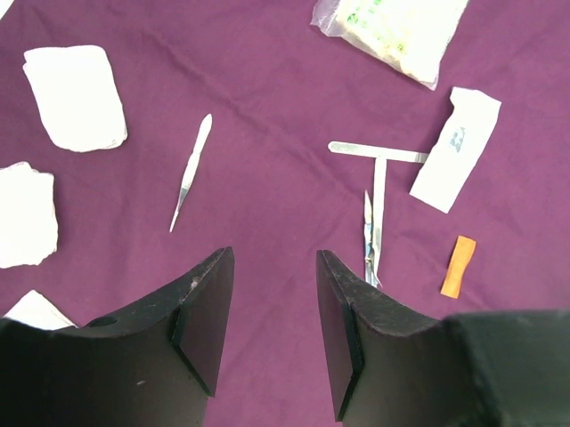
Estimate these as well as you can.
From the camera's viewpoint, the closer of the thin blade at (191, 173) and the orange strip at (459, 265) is the thin blade.
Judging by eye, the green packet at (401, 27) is 26.6 centimetres from the camera.
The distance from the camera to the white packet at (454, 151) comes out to 31.7 centimetres.
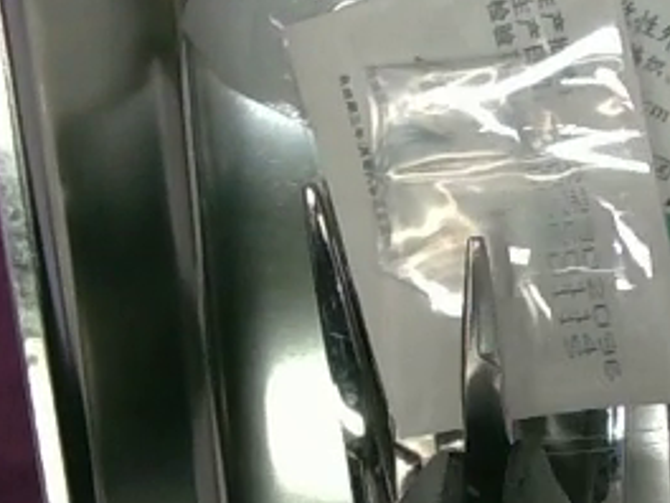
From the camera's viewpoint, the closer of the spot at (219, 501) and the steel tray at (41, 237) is the steel tray at (41, 237).
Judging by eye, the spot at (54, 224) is 12.7 centimetres from the camera.
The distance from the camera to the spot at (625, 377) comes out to 14.3 centimetres.
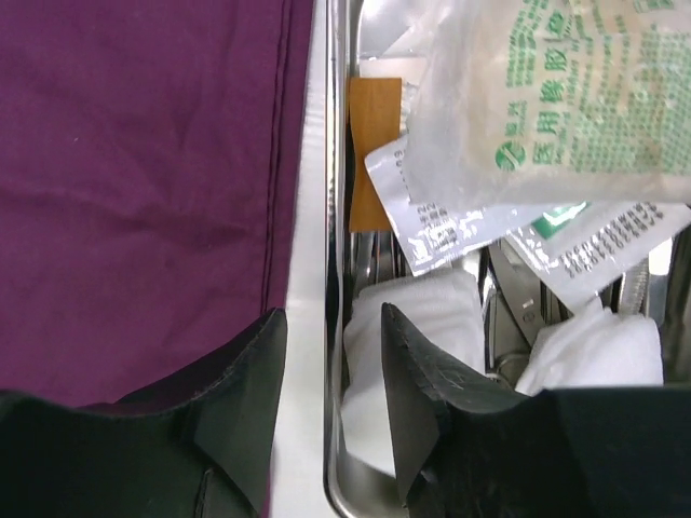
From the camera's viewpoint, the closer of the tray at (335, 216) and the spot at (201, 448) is the spot at (201, 448).
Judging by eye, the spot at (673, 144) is 13.5 centimetres from the camera.
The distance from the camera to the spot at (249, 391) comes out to 9.3 centimetres.
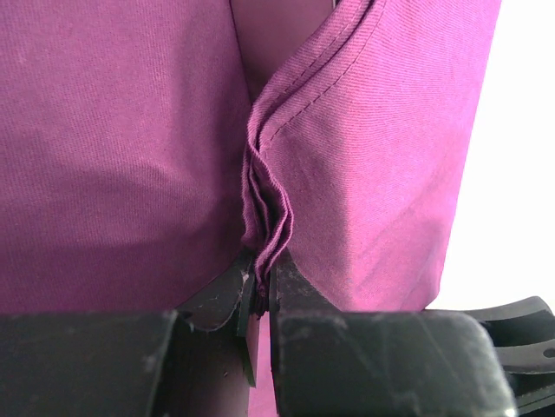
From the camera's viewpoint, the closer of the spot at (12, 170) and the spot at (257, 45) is the spot at (12, 170).
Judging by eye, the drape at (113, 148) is 9.4 centimetres from the camera.
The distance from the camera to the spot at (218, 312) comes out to 7.5 centimetres.
